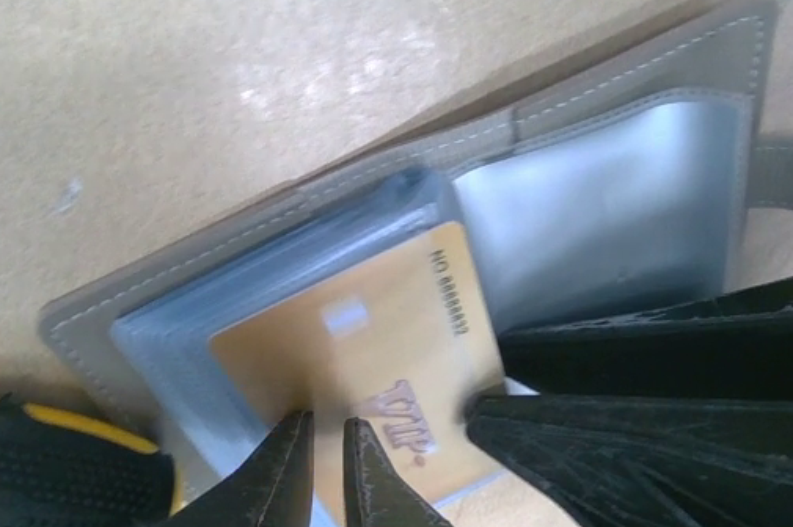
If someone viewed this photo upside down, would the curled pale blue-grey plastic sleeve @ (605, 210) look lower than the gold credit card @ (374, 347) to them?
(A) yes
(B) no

(A) yes

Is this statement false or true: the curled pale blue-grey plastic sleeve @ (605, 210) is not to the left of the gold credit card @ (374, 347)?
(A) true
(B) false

(A) true

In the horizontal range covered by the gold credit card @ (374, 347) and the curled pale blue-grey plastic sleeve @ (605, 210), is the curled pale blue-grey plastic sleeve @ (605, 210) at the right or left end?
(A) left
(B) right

(B) right

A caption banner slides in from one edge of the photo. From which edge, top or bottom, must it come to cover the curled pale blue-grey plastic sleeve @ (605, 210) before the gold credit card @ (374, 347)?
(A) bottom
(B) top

(B) top

